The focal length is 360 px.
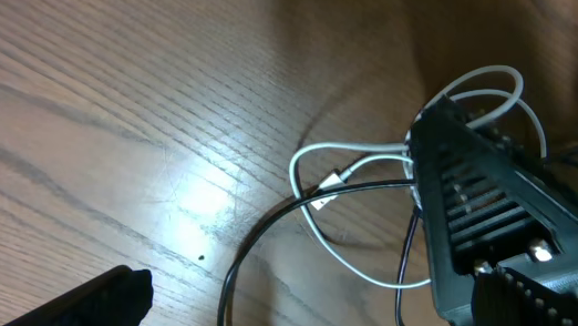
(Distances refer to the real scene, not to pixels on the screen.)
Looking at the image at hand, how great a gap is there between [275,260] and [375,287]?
7.8 cm

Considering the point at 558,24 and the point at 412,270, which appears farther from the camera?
the point at 412,270

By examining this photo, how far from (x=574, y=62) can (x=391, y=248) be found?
0.169 m

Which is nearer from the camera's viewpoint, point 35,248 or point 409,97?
point 409,97

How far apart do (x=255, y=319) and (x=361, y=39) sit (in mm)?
213

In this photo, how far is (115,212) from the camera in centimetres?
24.9

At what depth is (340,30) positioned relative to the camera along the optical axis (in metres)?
0.210

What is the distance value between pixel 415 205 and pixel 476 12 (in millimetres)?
127

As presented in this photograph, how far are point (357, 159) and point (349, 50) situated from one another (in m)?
0.069

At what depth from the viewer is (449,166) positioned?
135 mm

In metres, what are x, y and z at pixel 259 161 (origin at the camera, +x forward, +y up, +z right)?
(0.236, 0.001, -0.019)

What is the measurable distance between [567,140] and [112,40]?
0.967 feet

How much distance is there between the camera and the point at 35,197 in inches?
9.74

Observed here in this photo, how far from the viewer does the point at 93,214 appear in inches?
9.85

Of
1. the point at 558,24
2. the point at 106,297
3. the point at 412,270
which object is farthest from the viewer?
the point at 412,270

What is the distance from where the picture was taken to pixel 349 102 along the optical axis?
223 millimetres

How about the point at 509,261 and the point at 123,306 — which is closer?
the point at 123,306

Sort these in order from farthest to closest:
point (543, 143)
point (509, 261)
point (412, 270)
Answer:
point (412, 270), point (543, 143), point (509, 261)

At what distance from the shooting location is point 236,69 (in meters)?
0.219

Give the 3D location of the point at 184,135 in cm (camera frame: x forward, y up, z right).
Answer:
(23.2, 1.7, -6.6)

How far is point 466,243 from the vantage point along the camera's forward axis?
0.136 metres

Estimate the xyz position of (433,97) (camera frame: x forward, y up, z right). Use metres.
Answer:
(0.220, 0.041, 0.091)

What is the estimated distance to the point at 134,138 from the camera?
233 millimetres
